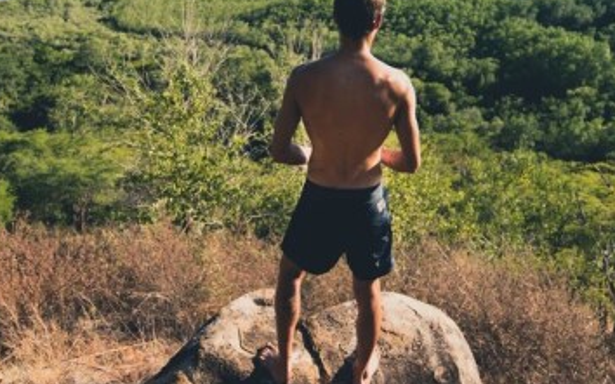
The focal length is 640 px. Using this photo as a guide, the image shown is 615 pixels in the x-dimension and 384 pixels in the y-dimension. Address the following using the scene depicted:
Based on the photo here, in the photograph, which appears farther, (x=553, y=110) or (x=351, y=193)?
(x=553, y=110)

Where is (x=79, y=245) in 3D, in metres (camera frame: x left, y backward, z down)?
(2.42, -6.99, 0.56)

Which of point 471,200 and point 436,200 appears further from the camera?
point 471,200

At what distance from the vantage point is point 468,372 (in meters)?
3.97

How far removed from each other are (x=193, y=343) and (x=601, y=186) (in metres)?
34.4

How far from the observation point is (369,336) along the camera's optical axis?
139 inches

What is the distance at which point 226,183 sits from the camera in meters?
12.3

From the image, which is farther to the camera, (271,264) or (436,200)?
(436,200)

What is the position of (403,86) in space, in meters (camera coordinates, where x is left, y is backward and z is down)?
(-0.46, -2.99, -0.51)

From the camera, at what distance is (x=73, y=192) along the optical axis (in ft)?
87.3

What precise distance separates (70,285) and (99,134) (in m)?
32.3

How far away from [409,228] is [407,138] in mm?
11646

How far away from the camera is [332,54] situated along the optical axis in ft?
9.74

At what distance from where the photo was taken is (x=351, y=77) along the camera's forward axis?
2958 millimetres

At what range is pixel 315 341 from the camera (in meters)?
3.99

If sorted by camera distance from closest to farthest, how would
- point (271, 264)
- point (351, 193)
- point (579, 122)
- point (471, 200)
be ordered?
point (351, 193)
point (271, 264)
point (471, 200)
point (579, 122)

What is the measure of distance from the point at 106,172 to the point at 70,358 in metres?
23.7

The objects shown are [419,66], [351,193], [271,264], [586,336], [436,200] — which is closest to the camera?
[351,193]

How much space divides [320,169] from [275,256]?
15.0 ft

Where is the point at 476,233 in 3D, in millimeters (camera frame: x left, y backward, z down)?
(-4701, -17608, 1136)

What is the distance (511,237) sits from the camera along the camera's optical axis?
1942 cm

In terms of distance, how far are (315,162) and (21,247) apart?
4.63m

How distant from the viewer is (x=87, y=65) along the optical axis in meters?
53.7
